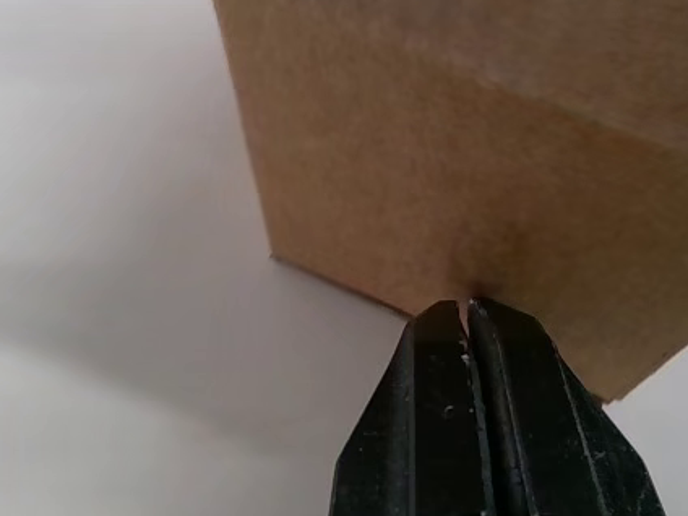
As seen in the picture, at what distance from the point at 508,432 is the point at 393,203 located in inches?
1.45

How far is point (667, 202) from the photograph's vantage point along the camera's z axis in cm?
6.8

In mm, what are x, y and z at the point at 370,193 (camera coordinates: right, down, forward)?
(4, -9, 88)

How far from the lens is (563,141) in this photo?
67 millimetres

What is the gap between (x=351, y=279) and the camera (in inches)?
4.34

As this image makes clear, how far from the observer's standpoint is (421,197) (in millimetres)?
85

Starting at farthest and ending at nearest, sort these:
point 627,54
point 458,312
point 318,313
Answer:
point 318,313 → point 458,312 → point 627,54

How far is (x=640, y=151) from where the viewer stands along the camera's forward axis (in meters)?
0.064

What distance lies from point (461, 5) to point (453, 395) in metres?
0.039

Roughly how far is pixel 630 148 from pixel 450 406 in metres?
0.033

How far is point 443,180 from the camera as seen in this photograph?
8.0 centimetres

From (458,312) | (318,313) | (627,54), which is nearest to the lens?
(627,54)

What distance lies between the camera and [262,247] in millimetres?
119

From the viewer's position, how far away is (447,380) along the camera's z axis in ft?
0.225

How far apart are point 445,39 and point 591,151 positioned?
0.019 meters

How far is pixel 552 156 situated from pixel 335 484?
0.041 metres

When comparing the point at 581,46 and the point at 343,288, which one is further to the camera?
the point at 343,288

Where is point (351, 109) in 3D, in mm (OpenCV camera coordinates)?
(1, -18, 76)

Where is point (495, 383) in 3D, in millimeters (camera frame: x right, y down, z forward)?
(16, 14, 68)

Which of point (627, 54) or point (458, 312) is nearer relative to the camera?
point (627, 54)

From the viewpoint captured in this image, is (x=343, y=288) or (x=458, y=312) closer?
(x=458, y=312)

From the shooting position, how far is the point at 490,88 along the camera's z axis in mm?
66

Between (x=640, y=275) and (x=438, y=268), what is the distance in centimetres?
2.9
